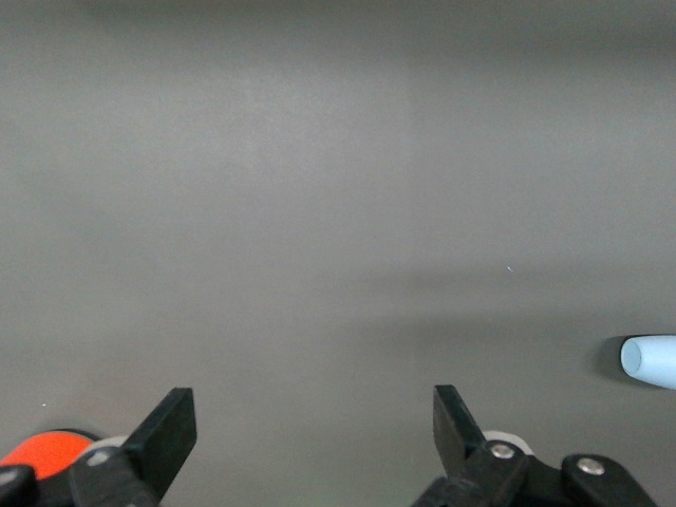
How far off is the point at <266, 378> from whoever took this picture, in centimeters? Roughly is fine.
The camera is 61cm from the point at <266, 378>.

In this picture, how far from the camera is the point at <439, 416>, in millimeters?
Maybe 146mm.

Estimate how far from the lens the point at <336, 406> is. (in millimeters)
That's 613mm.

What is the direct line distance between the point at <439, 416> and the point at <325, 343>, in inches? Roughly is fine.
I'd say 18in.

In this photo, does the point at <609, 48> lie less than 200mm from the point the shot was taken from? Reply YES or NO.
NO

